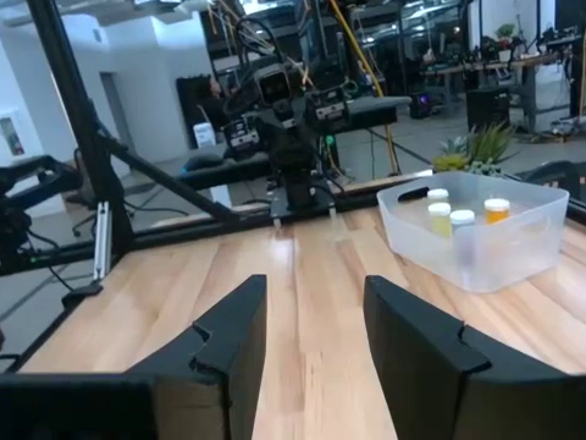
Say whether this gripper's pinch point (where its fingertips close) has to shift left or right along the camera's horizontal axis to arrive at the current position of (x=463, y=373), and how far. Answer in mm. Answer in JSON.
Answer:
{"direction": "right", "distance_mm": 18}

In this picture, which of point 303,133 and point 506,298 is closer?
point 506,298

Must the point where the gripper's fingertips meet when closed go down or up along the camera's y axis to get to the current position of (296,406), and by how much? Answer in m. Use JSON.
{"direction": "down", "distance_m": 0.136}

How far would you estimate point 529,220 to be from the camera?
16.08 inches

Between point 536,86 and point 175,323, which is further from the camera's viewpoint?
point 536,86

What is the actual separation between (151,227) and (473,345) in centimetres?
82.1

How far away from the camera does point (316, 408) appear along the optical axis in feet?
1.058

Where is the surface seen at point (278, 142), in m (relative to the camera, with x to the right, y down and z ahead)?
(-0.020, -0.109, 0.562)

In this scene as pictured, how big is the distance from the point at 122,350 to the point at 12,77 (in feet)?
16.514

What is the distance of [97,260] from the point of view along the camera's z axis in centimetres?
69.4

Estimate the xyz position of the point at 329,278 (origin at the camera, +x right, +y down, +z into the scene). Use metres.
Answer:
(0.047, 0.076, 0.525)

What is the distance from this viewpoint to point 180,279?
0.612m

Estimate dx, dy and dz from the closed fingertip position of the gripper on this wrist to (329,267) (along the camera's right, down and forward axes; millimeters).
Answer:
(42, 47, 447)

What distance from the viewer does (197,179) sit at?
106.5 centimetres

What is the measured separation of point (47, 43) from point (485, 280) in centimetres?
75.3

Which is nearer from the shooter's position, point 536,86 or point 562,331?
point 562,331

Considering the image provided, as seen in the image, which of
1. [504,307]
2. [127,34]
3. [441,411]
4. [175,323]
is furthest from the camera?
[127,34]

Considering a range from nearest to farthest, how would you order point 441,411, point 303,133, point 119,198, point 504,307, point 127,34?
point 441,411 < point 504,307 < point 303,133 < point 119,198 < point 127,34

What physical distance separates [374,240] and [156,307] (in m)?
0.332

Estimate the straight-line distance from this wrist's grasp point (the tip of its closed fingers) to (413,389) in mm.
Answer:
38

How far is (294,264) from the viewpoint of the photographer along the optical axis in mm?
581

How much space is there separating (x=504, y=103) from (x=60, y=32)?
12.707 ft

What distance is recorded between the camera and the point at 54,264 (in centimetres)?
77.6

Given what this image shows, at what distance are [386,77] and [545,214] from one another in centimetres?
442.7

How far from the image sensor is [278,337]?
1.388 feet

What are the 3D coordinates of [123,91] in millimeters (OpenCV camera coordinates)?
(-1923, -1464, 4460)

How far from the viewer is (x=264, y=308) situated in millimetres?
89
